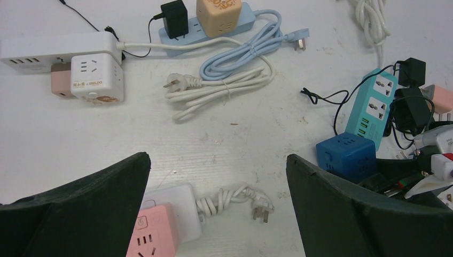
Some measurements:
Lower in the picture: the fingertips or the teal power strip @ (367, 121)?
the fingertips

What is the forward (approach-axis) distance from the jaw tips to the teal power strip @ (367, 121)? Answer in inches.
7.1

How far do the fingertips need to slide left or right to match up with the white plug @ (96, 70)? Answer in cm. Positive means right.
-17.8

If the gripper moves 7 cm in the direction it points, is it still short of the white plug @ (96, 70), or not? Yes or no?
yes

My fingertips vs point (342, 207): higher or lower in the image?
higher

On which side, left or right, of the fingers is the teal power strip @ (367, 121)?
right

